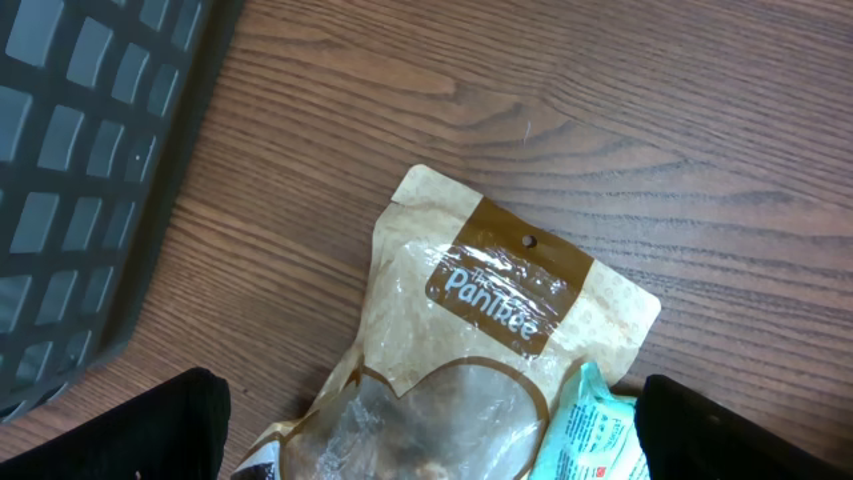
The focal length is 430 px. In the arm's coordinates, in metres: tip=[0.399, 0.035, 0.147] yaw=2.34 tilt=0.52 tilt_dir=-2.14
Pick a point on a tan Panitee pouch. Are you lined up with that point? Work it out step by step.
Tan Panitee pouch: at (496, 307)
Where the gripper would land: (459, 317)
Offset right in the picture ≈ 0.019 m
Offset up in the picture ≈ 0.005 m
Picture right, in the arm's axes = (cos(yaw), sin(yaw)) = (cos(2.34), sin(2.34)) = (-0.696, 0.718)
Picture up, in the arm's axes = (-sin(yaw), cos(yaw)) = (-0.718, -0.696)
Move = offset right * picture right + offset up * picture up = 0.019 * (-0.696, 0.718) + 0.005 * (-0.718, -0.696) = (-0.017, 0.010) m
Target = tip + move = (0.399, 0.035) + (-0.017, 0.010) = (0.382, 0.045) m
Distance to move = sqrt((-0.017)^2 + 0.010^2) = 0.01972 m
Lined up (within 0.02 m)? 0.01972 < 0.02, so yes
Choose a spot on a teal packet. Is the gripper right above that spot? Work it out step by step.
Teal packet: at (591, 448)
Where the gripper would land: (459, 317)
Offset right in the picture ≈ 0.063 m
Offset up in the picture ≈ -0.060 m
Picture right, in the arm's axes = (cos(yaw), sin(yaw)) = (cos(2.34), sin(2.34)) = (-0.696, 0.718)
Picture up, in the arm's axes = (-sin(yaw), cos(yaw)) = (-0.718, -0.696)
Move = offset right * picture right + offset up * picture up = 0.063 * (-0.696, 0.718) + (-0.060) * (-0.718, -0.696) = (-0.001, 0.087) m
Target = tip + move = (0.399, 0.035) + (-0.001, 0.087) = (0.398, 0.122) m
Distance to move = sqrt((-0.001)^2 + 0.087^2) = 0.087 m
Lined up (within 0.02 m)? 0.087 >= 0.02, so no
